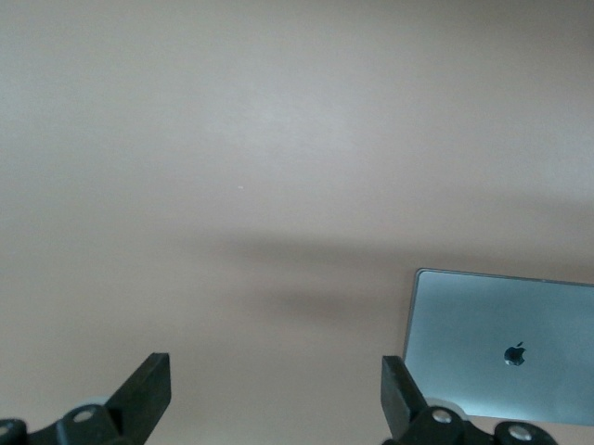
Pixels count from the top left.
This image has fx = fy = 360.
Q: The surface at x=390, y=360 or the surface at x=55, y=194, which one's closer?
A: The surface at x=390, y=360.
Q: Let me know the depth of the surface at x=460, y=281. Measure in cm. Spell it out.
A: Forty-nine centimetres.
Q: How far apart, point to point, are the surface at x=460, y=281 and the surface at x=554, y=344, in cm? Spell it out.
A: Seventeen centimetres.
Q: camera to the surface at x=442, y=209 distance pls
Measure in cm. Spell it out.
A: Forty-eight centimetres.
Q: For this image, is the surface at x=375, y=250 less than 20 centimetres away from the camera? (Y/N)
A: N.
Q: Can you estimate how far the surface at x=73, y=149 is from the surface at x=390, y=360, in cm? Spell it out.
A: Forty-nine centimetres.
